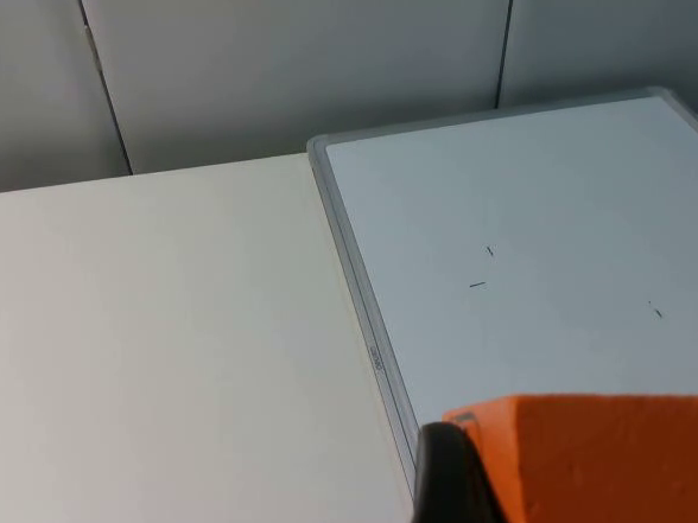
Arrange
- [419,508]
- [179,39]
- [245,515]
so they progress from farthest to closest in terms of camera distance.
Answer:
[179,39]
[245,515]
[419,508]

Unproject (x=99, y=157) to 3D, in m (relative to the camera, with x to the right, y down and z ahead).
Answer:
(-0.258, -0.108, 0.757)

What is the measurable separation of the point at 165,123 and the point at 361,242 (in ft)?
0.857

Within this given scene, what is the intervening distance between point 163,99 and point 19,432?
0.358 metres

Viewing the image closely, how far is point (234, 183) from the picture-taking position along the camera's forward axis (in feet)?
2.314

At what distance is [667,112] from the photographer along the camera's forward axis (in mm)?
754

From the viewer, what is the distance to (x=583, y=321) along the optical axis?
1.808 ft

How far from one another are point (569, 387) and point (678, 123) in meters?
0.367

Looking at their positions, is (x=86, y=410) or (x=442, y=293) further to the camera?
(x=442, y=293)

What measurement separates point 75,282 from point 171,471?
0.210m

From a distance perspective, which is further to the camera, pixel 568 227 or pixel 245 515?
pixel 568 227

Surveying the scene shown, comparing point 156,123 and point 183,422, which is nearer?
point 183,422

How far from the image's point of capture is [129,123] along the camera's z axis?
738mm

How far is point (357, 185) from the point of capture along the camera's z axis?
26.92 inches

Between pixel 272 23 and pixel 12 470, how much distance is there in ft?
1.451

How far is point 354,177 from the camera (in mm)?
693

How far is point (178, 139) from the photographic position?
759 millimetres

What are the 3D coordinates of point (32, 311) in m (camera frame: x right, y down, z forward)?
(-0.253, 0.040, 0.588)

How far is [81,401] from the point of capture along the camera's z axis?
52.2 centimetres

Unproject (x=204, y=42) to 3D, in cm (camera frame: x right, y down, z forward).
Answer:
(-13.6, -20.7, 69.1)

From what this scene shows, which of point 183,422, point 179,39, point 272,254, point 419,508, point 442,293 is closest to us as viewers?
point 419,508

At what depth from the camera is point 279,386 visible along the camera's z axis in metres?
0.526

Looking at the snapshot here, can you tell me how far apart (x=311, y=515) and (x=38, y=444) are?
0.195 meters
